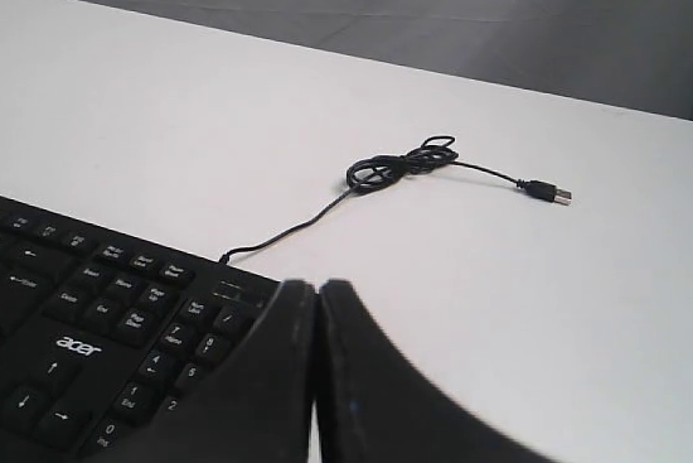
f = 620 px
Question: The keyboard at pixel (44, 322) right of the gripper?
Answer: No.

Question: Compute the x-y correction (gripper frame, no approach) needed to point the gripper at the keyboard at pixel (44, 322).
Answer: Left by 12.9 cm / down by 9.9 cm.

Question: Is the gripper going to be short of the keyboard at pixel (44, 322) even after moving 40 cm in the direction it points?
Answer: No.

